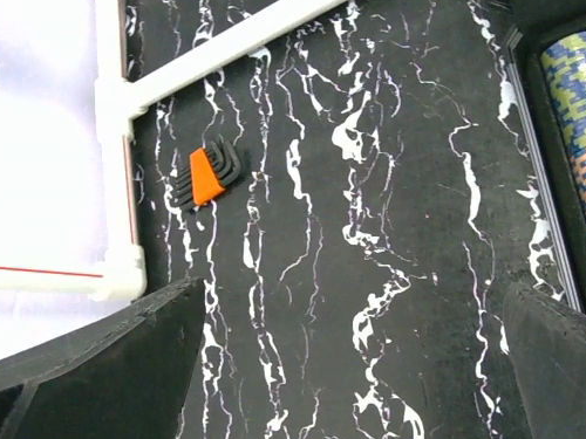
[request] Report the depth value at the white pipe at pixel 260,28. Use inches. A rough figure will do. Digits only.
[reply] 18
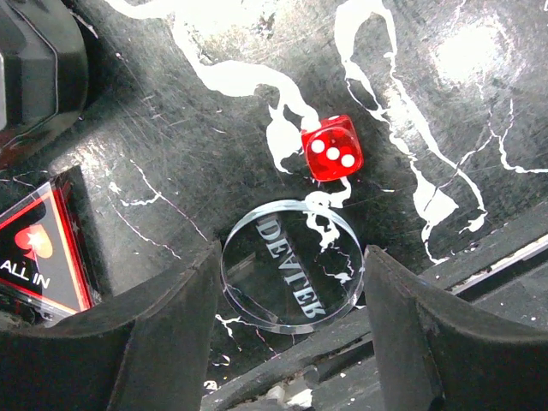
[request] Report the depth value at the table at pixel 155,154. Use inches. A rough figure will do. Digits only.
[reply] 6
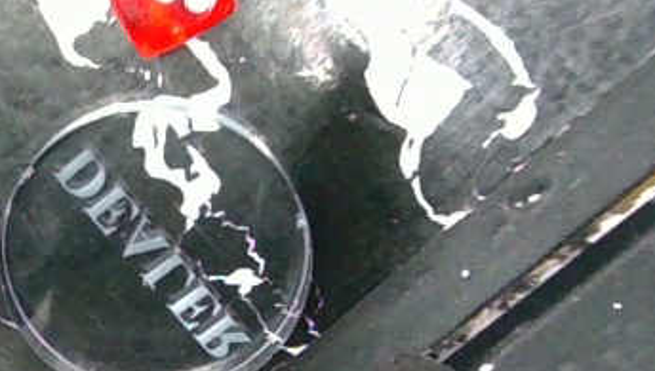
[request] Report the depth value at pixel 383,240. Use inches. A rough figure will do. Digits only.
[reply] 6
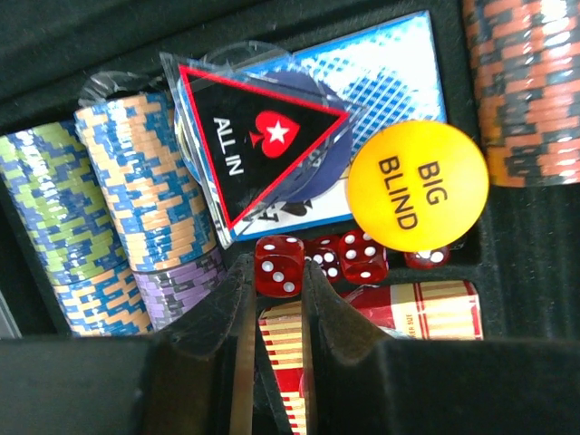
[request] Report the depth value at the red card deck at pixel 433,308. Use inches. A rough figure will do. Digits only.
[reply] 6
